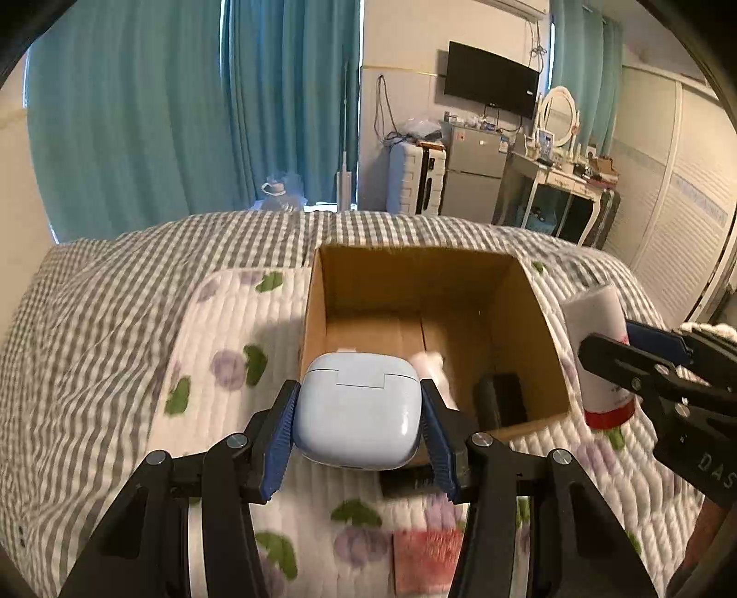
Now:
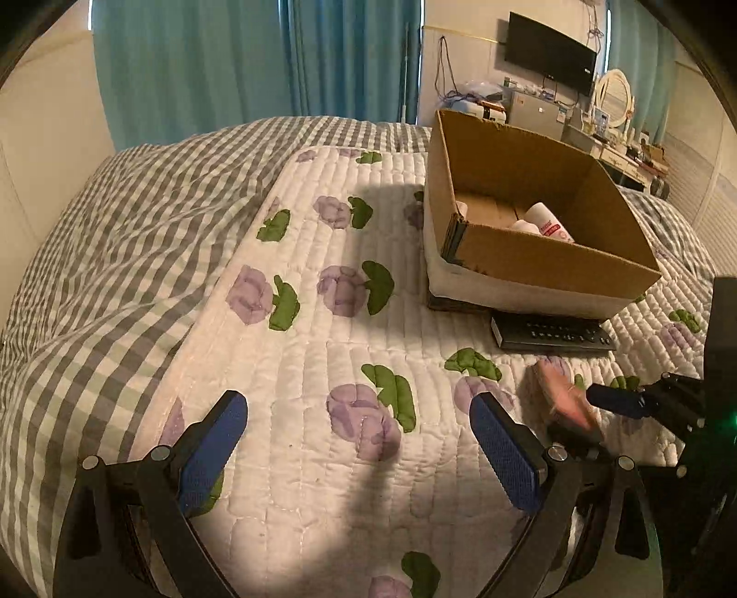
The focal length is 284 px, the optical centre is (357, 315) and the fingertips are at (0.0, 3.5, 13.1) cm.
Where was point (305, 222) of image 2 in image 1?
[204, 388]
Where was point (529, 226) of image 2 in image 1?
[430, 361]
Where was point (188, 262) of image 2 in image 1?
[117, 450]
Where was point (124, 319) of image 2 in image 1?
[89, 513]
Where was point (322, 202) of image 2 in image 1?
[218, 359]
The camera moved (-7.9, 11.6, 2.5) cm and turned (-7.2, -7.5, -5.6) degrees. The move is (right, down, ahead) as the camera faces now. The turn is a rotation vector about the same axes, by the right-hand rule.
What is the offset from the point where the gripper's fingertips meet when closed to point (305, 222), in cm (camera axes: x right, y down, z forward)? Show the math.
Match in image 1: (204, 388)
Lens distortion: too large to triangulate
Depth by eye ≈ 25.9 cm
Right of the camera ≈ -5.0 cm
Down from the camera ≈ -8.9 cm
From the fingertips = (right, down, depth) - fingertips = (-5.0, -8.9, 25.9) - (0.0, 3.5, 13.1) = (-5.0, -12.4, 12.8) cm
Would the fingertips close on that exact spot? no
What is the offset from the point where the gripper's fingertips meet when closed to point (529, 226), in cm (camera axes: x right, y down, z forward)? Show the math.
Match in image 1: (430, 361)
Lens distortion: too large to triangulate
Depth by eye ≈ 24.3 cm
Right of the camera ≈ 17.6 cm
Down from the camera ≈ -9.1 cm
From the fingertips = (right, down, depth) - fingertips = (17.6, -9.1, 24.3) - (0.0, 3.5, 13.1) = (17.6, -12.6, 11.2) cm
Would the fingertips close on that exact spot? no
